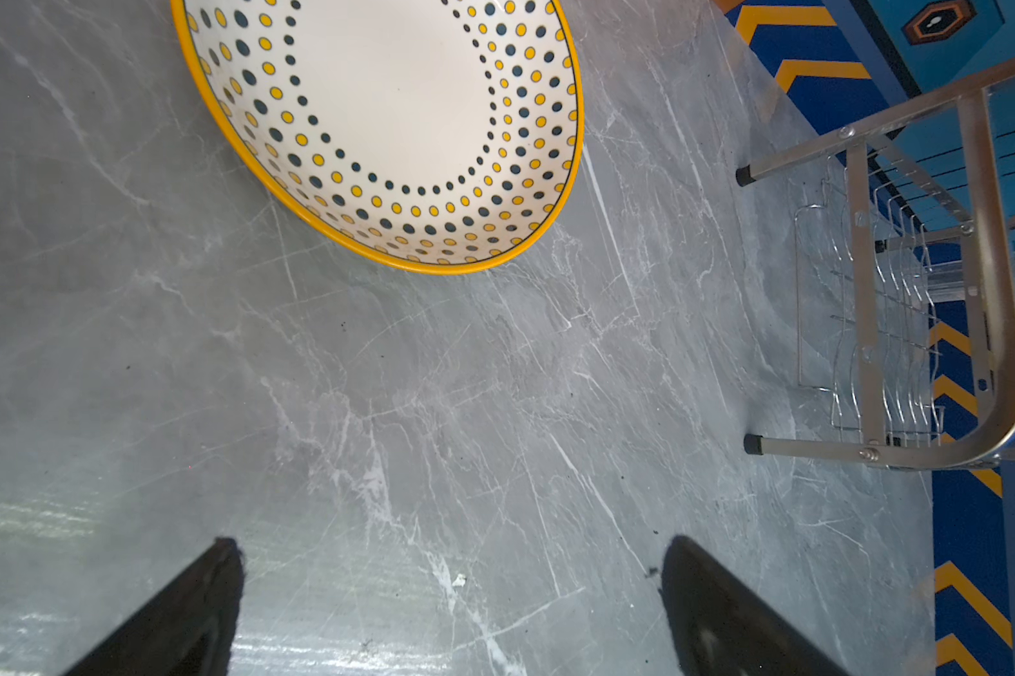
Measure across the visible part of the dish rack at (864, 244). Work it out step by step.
Physical size: about 23.8 cm
Edges: (913, 98), (913, 468)
Apparent size = 468 - 98 = 370 px
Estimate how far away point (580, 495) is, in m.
0.270
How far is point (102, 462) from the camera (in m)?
0.159
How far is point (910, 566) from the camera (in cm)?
51.7
